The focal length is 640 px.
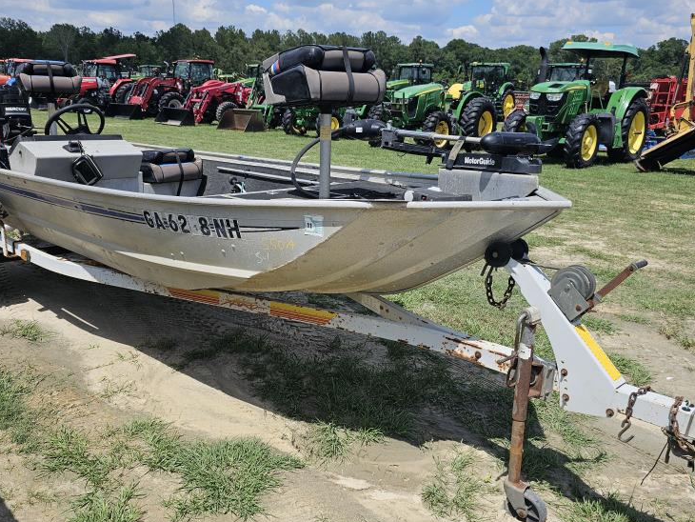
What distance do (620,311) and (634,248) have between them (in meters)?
2.17

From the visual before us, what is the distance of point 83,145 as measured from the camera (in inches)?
170

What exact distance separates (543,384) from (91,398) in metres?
2.35

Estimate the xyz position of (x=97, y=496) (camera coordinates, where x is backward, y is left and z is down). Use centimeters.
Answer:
(-259, 104, 98)

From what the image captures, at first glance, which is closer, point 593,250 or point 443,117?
point 593,250

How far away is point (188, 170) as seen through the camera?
4.79m

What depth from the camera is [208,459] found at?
112 inches

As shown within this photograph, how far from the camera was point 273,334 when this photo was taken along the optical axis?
4290 millimetres

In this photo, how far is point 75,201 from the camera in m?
3.64

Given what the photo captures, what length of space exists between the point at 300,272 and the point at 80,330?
214 centimetres

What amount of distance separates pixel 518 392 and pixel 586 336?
0.35 m

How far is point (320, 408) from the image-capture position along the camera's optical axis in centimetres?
341

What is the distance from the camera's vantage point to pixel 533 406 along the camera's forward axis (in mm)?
3530

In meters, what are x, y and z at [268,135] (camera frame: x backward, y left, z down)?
(-17.93, 2.24, -3.51)

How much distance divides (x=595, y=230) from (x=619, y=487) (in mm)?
5250

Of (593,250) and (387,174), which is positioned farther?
(593,250)

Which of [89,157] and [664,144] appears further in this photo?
[664,144]

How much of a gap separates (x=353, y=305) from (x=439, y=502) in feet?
7.77

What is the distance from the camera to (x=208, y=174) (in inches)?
196

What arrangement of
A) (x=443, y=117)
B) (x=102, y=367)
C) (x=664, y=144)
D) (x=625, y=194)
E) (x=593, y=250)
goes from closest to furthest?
1. (x=102, y=367)
2. (x=593, y=250)
3. (x=625, y=194)
4. (x=664, y=144)
5. (x=443, y=117)

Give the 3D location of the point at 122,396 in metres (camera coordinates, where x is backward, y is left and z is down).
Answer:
(-3.46, 1.24, 0.75)

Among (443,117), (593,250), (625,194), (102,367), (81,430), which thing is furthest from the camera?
(443,117)

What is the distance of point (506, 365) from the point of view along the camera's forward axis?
2.66 m
